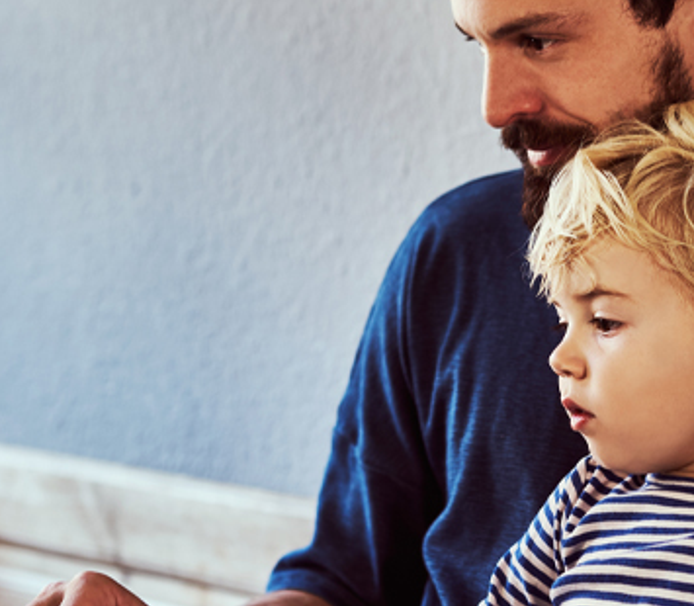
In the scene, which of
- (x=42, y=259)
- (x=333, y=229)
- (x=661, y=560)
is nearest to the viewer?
(x=661, y=560)

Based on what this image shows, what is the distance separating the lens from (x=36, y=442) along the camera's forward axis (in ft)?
6.99

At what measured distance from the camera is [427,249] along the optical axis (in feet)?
4.54

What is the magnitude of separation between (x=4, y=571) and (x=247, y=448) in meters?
0.48

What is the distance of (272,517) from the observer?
5.71ft

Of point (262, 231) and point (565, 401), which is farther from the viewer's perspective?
point (262, 231)

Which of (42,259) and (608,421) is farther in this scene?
(42,259)

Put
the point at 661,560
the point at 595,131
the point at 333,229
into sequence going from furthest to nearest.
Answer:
the point at 333,229 > the point at 595,131 > the point at 661,560

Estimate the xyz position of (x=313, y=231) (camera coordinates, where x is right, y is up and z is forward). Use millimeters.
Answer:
(-44, 94, 1773)

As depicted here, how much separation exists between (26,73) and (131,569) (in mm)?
769

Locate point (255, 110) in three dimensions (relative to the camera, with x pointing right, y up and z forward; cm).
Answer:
(-12, 26, 182)

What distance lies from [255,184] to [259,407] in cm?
30

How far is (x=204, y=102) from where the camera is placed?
187 cm

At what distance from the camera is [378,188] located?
170 centimetres

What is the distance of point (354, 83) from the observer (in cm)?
171

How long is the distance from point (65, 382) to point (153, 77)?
1.63ft

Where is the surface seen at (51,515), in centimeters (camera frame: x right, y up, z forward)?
(-43, -31, 199)

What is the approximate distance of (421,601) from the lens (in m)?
1.40

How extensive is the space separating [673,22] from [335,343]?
70 cm

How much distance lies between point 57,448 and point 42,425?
0.05 metres

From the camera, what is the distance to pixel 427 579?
1404mm

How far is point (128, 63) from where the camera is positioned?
76.6 inches

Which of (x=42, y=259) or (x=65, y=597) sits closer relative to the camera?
(x=65, y=597)
